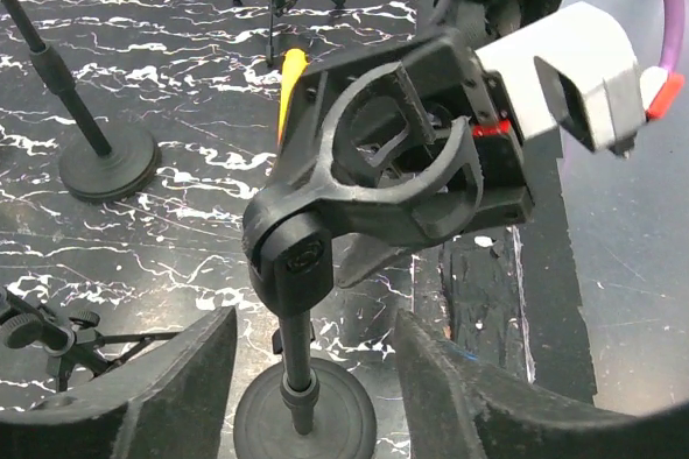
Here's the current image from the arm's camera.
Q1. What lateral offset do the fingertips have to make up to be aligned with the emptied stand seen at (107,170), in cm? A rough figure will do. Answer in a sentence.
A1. The sideways correction needed to align the end effector with the emptied stand seen at (107,170) is 23 cm to the left.

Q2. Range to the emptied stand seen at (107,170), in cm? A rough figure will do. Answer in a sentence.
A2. The distance from the camera to the emptied stand seen at (107,170) comes out to 49 cm.

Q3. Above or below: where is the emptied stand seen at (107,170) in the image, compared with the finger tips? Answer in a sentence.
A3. The emptied stand seen at (107,170) appears above the finger tips in the image.

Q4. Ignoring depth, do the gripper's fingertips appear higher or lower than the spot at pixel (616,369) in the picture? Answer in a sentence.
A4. The gripper's fingertips are higher in the picture.

